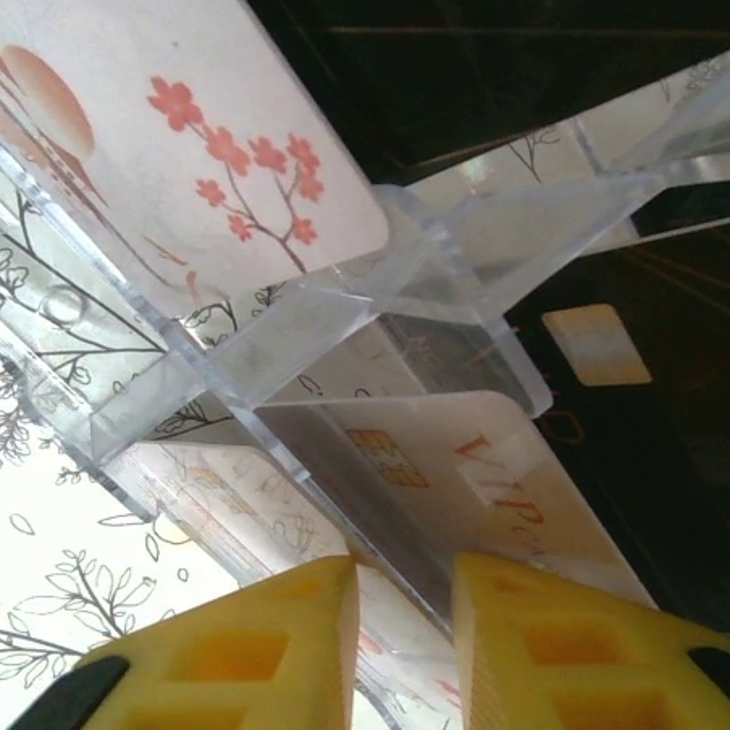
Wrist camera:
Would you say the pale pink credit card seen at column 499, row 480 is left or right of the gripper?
Right
